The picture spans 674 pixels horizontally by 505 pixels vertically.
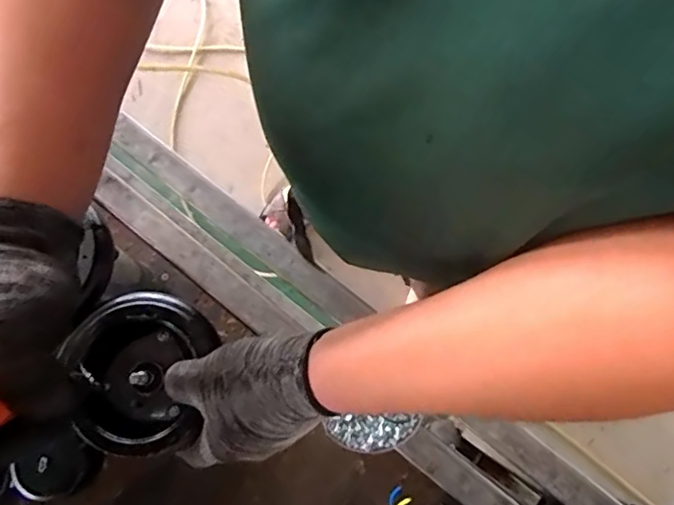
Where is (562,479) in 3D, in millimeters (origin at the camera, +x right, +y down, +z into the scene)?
(224, 226, 548)

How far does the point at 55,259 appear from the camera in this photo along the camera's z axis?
0.313m

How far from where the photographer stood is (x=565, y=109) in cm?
20.0

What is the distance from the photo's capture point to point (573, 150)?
21.5 cm

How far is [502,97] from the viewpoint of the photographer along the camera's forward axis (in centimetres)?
20.8

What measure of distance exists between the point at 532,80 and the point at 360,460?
45.2 centimetres

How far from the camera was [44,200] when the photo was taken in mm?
322

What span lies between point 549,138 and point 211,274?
0.453m

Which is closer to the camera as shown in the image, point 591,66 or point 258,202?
point 591,66

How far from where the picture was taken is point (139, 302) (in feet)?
1.368

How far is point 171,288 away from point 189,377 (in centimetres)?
24.7

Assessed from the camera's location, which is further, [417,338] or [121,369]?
[121,369]

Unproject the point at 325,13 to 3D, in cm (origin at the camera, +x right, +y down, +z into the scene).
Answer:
(-0.5, -10.6, 24.6)

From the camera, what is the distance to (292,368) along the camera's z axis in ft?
1.126

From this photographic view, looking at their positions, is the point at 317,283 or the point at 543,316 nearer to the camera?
the point at 543,316

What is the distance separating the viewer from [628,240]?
238mm

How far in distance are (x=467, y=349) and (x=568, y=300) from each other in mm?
57

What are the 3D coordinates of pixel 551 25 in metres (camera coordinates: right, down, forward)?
(0.069, -0.074, 0.179)

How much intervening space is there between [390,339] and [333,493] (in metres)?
0.309

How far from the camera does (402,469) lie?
567mm

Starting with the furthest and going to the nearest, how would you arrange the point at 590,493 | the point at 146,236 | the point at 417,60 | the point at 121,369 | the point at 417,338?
1. the point at 146,236
2. the point at 590,493
3. the point at 121,369
4. the point at 417,338
5. the point at 417,60

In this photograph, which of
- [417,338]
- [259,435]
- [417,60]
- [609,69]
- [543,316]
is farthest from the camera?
[259,435]

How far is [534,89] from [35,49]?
0.270 m
